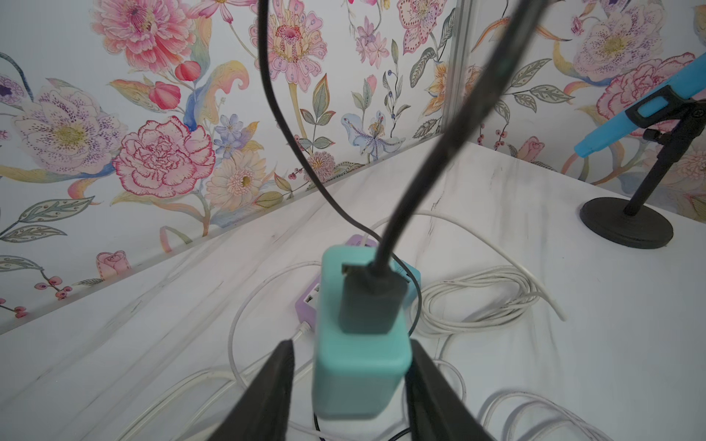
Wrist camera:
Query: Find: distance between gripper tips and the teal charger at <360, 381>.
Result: Around 1.9 centimetres to the teal charger at <360, 381>.
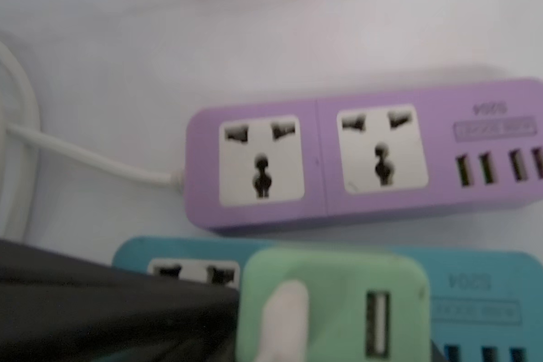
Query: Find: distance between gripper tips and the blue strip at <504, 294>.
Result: Around 6.9 centimetres to the blue strip at <504, 294>.
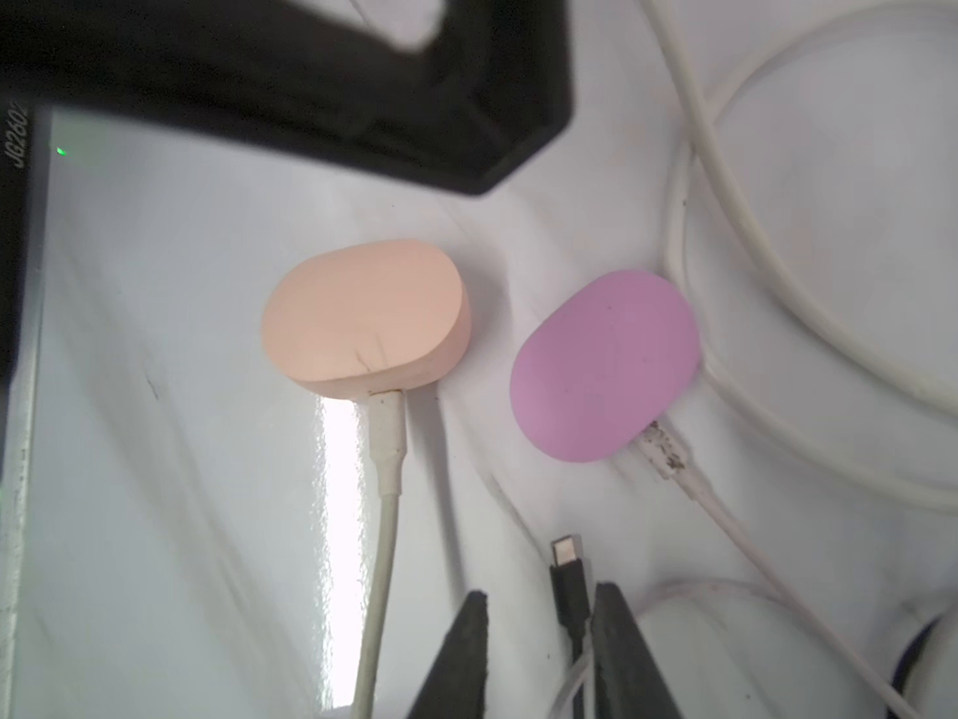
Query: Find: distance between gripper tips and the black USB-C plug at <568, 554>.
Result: Around 4.1 centimetres to the black USB-C plug at <568, 554>.
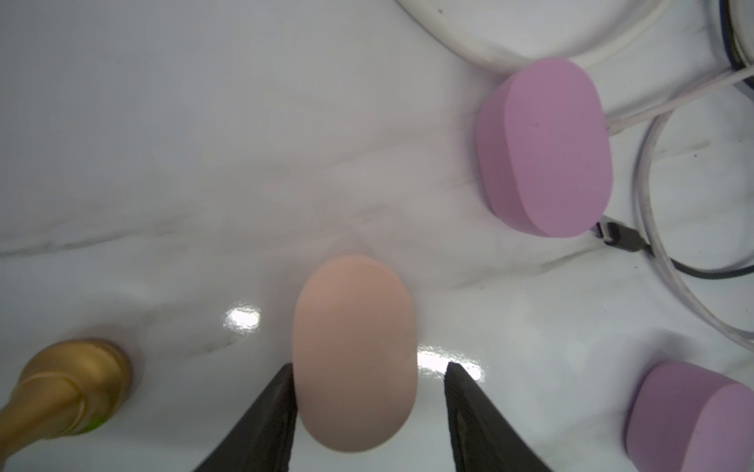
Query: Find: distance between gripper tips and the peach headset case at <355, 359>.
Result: Around 1.8 centimetres to the peach headset case at <355, 359>.
